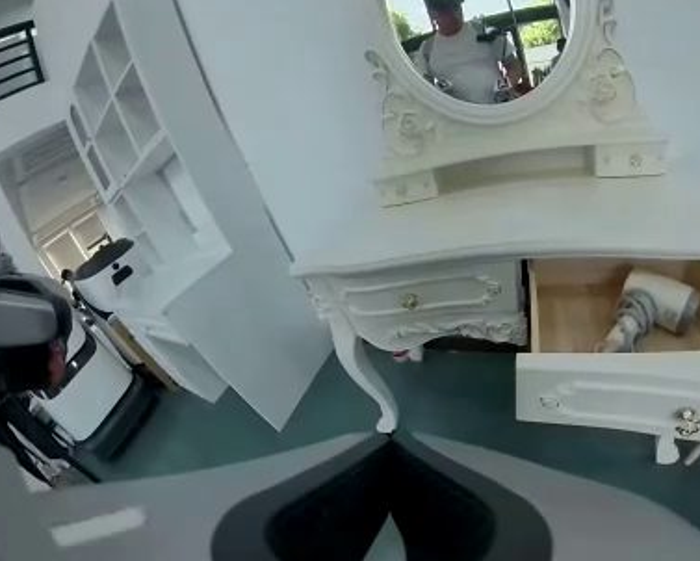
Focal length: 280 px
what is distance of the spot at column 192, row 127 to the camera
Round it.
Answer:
Around 40 inches.
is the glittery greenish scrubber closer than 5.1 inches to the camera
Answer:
No glittery greenish scrubber in view, so I can't say.
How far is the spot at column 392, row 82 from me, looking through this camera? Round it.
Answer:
Around 28 inches.
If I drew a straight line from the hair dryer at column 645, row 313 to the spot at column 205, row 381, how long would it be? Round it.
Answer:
Close to 76 inches.
